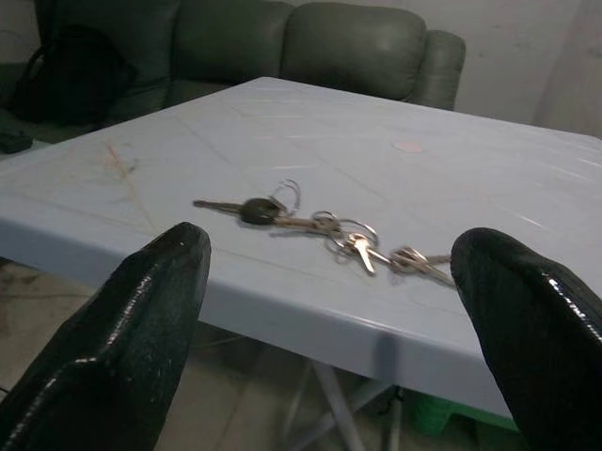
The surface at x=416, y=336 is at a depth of 206 mm.
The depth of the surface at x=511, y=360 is 77 mm.
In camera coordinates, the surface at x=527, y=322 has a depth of 71 mm.
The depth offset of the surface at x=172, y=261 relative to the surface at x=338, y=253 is -192 mm.
